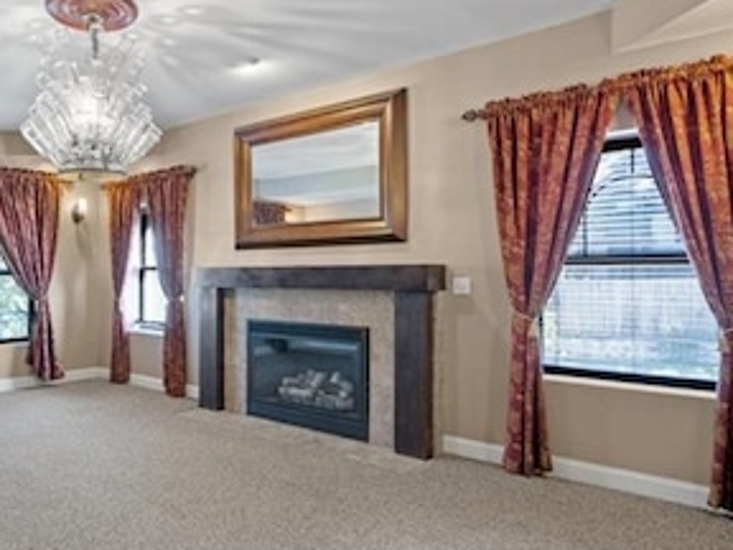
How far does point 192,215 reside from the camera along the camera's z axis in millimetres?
6355

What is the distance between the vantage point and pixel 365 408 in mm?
5095

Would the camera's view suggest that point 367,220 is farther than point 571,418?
Yes

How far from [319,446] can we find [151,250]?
320 cm

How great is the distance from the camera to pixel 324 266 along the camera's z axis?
17.6 ft

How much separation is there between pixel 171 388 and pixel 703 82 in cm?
478

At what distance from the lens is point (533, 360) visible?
445cm

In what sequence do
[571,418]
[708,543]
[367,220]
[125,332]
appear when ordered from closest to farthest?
[708,543], [571,418], [367,220], [125,332]

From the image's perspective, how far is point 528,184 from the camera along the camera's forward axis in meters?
4.48

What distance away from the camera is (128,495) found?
3.53m

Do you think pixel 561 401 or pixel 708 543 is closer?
pixel 708 543

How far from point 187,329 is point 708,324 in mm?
4198

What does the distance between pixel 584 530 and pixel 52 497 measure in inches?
106

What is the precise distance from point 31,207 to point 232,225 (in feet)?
7.23

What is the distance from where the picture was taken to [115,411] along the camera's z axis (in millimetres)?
5533

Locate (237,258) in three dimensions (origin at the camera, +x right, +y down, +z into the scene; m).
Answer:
(-1.19, -0.15, 5.98)

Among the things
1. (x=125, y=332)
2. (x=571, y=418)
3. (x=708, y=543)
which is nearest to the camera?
(x=708, y=543)

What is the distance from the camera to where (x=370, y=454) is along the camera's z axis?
474 cm

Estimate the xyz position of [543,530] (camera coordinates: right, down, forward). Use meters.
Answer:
(0.79, 1.23, 3.54)

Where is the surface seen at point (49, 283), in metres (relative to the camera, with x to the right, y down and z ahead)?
(-3.33, 0.09, 6.55)

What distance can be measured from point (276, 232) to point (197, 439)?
1.85m

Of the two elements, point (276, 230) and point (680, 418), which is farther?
point (276, 230)

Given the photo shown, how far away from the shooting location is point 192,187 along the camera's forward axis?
6.36 m
